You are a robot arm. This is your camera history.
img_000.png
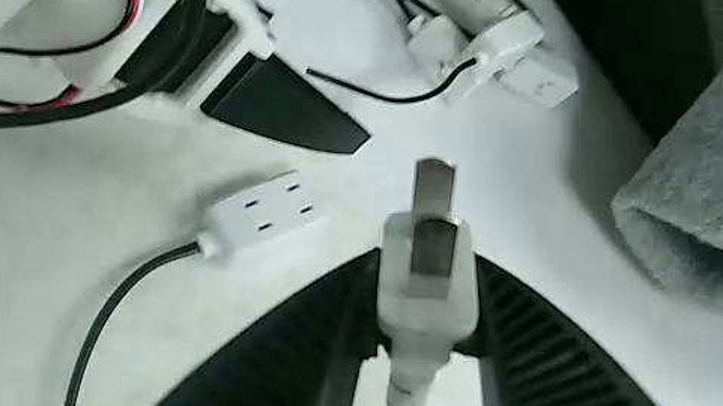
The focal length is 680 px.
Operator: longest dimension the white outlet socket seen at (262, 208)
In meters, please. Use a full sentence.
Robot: Along its longest axis, the white outlet socket seen at (262, 208) measures 0.057 metres.
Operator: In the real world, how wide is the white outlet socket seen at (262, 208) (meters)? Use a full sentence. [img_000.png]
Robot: To fit around the white outlet socket seen at (262, 208), the fingers should spread 0.025 metres.
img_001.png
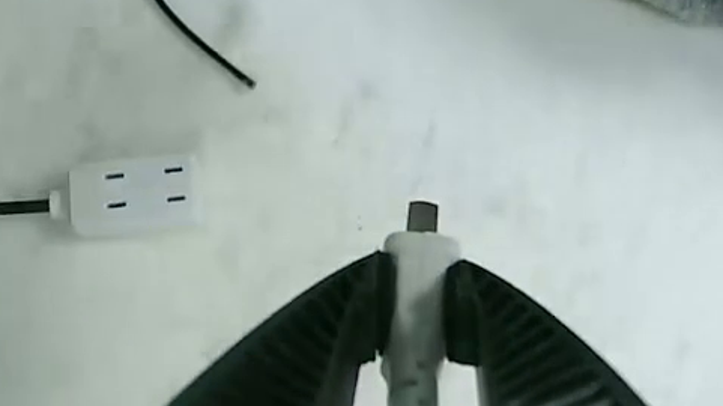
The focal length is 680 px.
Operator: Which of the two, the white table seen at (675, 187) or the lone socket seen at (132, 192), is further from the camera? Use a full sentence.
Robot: Between the white table seen at (675, 187) and the lone socket seen at (132, 192), the object deeper in the scene is the white table.
